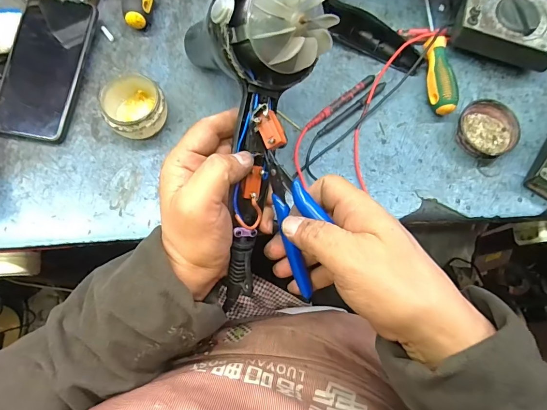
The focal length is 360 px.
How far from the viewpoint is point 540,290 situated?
45.12 inches

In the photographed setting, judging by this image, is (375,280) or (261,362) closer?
(375,280)

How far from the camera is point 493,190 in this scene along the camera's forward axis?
383 mm

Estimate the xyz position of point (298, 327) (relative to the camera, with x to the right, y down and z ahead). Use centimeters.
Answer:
(2.6, 12.5, 36.0)

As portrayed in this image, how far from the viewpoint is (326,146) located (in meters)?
0.394

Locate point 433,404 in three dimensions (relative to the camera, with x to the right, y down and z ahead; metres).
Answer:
(0.106, 0.133, 0.231)

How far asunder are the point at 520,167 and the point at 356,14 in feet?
0.806

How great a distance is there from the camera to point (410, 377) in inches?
9.01

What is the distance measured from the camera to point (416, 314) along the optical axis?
21.0 centimetres

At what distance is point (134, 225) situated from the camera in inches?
14.49

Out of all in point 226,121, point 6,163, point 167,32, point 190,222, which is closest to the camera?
point 190,222

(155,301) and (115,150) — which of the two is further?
(115,150)

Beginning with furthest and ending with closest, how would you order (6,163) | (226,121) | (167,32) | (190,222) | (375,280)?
(167,32) > (6,163) > (226,121) > (190,222) > (375,280)

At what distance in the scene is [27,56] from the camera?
394mm

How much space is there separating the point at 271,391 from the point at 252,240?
12.2 centimetres

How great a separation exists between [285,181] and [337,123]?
5.91 inches

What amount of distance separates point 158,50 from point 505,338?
1.423 ft

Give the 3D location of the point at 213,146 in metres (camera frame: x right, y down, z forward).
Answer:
(-0.049, -0.048, 0.298)

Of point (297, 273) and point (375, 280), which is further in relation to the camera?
point (297, 273)

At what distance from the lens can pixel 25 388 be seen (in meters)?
0.260

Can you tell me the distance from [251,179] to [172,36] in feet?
0.819

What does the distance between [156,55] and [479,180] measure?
38.7 cm

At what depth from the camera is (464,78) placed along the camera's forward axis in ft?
1.385
